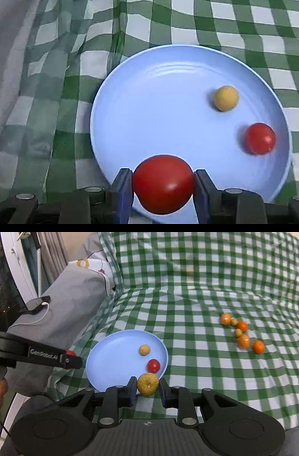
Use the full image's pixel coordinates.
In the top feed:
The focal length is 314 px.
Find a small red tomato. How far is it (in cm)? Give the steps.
Position in the image: (259, 138)
Endpoints: (259, 123), (259, 155)
Size in the image = 155 - 123 = 32 px
True size ~ 3.2 cm
Distance = focal length * true size / size in the image = 314 * 3.2 / 32 = 31.4 cm
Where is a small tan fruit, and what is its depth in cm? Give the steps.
Position in the image: (225, 98)
Endpoints: (211, 101), (239, 96)
Size in the image = sqrt((239 - 211)**2 + (101 - 96)**2) = 28 px
True size ~ 3.0 cm
Distance = focal length * true size / size in the image = 314 * 3.0 / 28 = 33.6 cm
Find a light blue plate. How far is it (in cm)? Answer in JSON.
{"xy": [148, 106], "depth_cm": 31.8}
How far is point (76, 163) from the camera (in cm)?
27.9
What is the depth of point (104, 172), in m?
0.256
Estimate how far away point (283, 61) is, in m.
0.390
